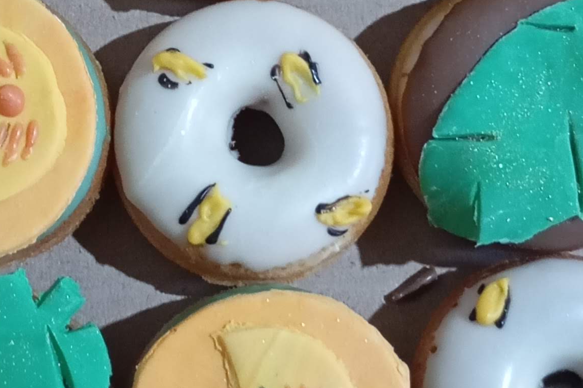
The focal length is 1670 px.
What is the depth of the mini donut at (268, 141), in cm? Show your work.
Endpoints: (252, 0), (252, 282)
True size ~ 5.5 cm
Size in pixels = 282 - 0 = 282 px
Depth = focal length * true size / size in pixels = 1670 * 5.5 / 282 = 32.6 cm
